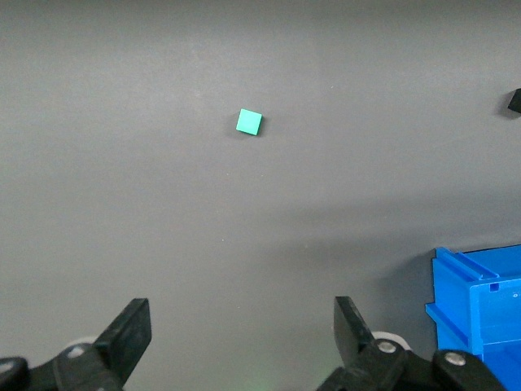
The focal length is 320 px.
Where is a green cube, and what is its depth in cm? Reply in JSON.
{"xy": [249, 122], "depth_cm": 54.1}
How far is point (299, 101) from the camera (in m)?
0.553
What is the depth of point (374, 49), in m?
0.536
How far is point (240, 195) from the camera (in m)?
0.585
